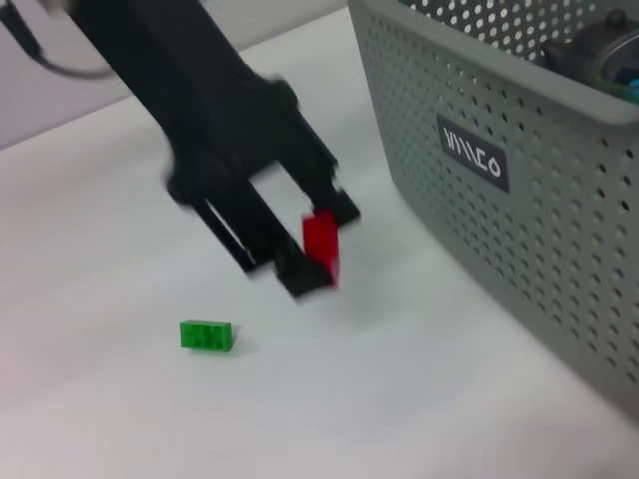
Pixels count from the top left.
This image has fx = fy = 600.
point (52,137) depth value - 696 millimeters.
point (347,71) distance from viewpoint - 620 millimeters.
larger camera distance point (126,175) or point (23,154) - Point (23,154).
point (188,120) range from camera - 268 millimeters.
